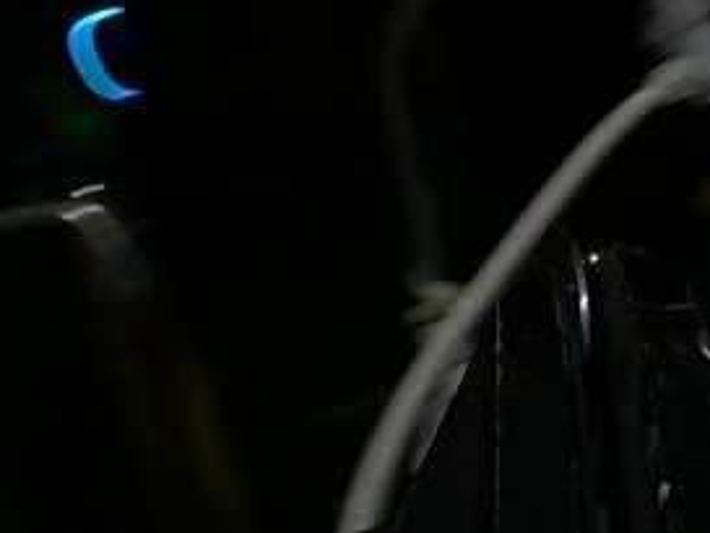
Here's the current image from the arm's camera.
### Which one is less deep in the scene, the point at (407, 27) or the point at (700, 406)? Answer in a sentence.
The closer one is the point at (700, 406).

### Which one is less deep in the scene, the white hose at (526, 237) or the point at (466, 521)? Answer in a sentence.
The closer one is the point at (466, 521).

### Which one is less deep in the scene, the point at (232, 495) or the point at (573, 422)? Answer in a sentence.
The closer one is the point at (573, 422).

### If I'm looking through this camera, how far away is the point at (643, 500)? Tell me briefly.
Approximately 0.072m.

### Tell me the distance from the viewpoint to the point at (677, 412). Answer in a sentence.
It's 0.076m away.

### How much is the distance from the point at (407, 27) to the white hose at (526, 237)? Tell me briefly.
Straight line: 0.136m.

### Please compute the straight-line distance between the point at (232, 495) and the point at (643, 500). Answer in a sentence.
My estimate is 0.511m.

